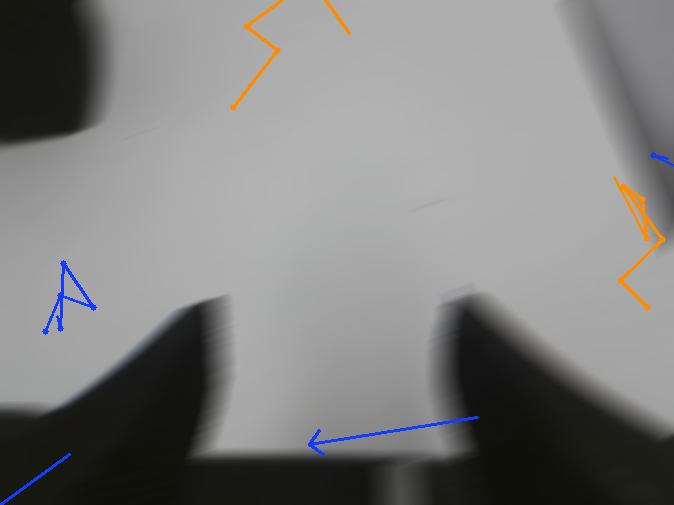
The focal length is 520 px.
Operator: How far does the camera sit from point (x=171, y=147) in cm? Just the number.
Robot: 38.9
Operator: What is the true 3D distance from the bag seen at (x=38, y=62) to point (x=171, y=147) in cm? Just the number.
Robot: 10.7
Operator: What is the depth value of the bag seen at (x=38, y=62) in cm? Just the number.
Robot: 37.1
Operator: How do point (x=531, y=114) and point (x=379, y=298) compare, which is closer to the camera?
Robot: point (x=379, y=298)
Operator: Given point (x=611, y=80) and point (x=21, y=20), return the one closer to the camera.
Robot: point (x=21, y=20)
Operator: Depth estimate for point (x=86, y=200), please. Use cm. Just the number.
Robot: 37.0
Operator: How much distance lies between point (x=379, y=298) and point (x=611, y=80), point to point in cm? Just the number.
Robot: 28.3
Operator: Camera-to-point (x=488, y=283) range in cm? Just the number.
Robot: 32.8
